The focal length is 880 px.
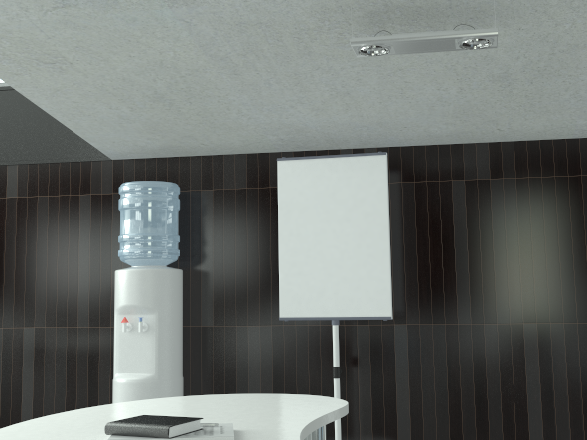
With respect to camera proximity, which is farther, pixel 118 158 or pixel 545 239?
pixel 118 158

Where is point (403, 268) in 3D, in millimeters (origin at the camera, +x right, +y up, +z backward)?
(678, -298, -5419)

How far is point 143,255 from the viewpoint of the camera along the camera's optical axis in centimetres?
531

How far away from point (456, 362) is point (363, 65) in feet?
6.64

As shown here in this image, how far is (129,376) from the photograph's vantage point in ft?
17.3

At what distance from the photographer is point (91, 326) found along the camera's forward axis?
5.82 metres

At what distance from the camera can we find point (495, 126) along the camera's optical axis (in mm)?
5100

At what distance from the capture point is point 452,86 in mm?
4520

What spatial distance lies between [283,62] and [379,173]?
43.4 inches

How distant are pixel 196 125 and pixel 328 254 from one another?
1.09 meters

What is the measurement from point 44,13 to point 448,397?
3.19 meters

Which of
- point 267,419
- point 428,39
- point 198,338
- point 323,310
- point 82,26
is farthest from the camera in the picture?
point 198,338

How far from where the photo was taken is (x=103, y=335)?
5.80 metres

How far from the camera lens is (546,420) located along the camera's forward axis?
5.19 metres

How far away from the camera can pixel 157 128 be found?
5254 mm

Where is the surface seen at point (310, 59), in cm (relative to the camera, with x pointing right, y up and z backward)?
(8, 78, -422)

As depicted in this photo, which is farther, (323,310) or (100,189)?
(100,189)

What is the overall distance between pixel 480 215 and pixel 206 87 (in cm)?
188

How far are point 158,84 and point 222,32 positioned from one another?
2.45 ft

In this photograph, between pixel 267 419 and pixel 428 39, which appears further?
pixel 428 39

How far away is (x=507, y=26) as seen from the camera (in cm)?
383

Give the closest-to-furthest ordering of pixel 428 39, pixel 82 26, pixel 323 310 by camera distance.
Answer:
pixel 428 39, pixel 82 26, pixel 323 310

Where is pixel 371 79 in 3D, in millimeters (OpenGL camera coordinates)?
(399, 713, -4453)
